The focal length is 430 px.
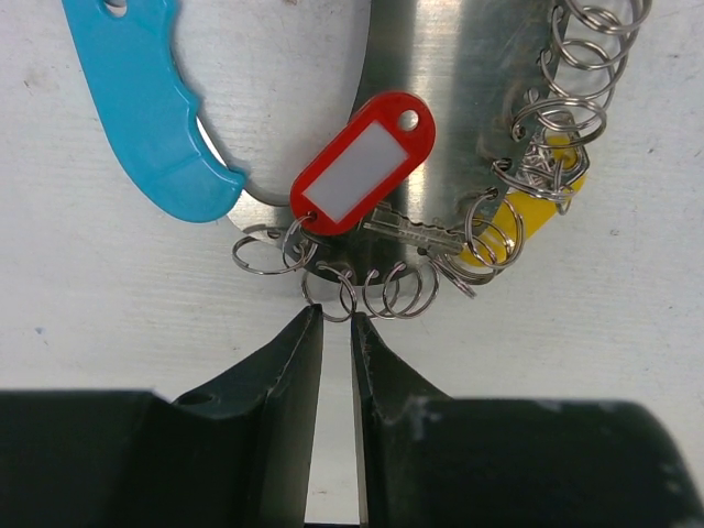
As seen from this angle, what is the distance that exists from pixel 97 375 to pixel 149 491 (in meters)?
0.176

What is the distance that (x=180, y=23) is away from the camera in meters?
0.109

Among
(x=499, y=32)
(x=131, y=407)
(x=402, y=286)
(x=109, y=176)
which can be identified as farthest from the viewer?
(x=402, y=286)

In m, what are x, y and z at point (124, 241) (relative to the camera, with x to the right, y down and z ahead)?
(-0.076, -0.009, 0.145)

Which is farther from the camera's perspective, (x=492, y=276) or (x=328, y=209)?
(x=492, y=276)

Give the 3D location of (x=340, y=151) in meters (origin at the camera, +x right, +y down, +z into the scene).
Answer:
(-0.003, -0.032, 0.118)

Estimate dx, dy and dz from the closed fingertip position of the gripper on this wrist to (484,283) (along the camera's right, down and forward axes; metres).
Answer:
(0.052, -0.012, 0.001)

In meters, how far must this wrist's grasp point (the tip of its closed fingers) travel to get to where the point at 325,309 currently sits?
0.016

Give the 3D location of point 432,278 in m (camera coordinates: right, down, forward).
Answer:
(0.030, 0.004, 0.156)

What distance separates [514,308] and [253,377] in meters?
0.116

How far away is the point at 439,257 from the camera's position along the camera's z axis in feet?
0.468

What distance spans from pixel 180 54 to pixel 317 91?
37 mm

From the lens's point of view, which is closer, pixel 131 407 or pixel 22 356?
pixel 131 407

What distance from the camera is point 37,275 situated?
153mm

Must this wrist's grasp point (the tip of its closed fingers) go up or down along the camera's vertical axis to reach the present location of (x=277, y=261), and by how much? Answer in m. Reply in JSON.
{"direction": "up", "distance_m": 0.020}

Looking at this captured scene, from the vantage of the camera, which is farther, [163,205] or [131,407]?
[163,205]

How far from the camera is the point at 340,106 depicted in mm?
122

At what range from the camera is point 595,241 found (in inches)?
5.90

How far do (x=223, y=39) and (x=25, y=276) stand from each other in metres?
0.112

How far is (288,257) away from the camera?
15.1 centimetres

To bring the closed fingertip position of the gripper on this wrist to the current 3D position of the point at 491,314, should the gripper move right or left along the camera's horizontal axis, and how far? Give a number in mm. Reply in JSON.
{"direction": "right", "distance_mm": 60}

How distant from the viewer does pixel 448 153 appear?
0.412ft

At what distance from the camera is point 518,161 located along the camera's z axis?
124mm

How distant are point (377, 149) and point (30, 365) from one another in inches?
6.71

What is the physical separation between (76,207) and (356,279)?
0.309 ft

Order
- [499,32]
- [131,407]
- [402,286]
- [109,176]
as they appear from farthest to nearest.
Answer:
[402,286] → [109,176] → [499,32] → [131,407]

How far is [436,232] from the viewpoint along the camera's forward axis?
0.138m
